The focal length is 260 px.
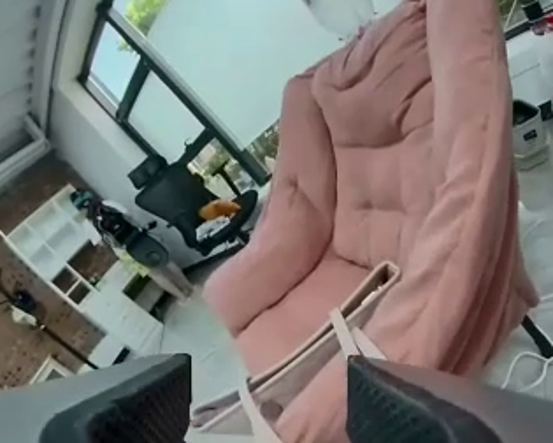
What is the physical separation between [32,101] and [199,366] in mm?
3367

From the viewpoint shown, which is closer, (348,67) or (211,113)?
(348,67)

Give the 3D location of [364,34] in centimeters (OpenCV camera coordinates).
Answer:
(17.7, -37.1, 45.7)

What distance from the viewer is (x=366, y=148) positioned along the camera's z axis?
1.972 feet

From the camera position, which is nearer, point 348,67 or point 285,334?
point 348,67

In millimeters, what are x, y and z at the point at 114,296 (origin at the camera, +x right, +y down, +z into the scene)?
(-1727, 796, 2501)

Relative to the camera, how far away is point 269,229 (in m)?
0.741

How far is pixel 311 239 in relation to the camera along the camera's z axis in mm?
717

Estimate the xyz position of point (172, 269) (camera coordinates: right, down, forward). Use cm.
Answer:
(-110.3, 51.5, 268.2)

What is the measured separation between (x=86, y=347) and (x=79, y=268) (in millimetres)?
946

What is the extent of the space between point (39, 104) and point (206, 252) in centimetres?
270.0

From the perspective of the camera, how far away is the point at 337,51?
21.91 inches

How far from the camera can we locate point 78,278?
2.570 metres

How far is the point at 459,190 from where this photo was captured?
9.25 inches

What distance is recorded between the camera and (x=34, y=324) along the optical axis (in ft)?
6.658

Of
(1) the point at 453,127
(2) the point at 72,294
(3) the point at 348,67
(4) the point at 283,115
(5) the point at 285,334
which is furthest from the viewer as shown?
(2) the point at 72,294

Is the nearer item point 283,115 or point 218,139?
point 283,115

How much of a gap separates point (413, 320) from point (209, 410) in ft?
1.012

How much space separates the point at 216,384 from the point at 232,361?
174 millimetres

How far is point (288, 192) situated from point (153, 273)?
7.534 ft

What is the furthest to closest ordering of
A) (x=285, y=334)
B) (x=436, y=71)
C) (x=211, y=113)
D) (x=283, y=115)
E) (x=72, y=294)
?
(x=72, y=294) > (x=211, y=113) > (x=283, y=115) > (x=285, y=334) > (x=436, y=71)

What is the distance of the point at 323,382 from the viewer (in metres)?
0.257

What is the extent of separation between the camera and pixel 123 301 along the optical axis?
2541mm
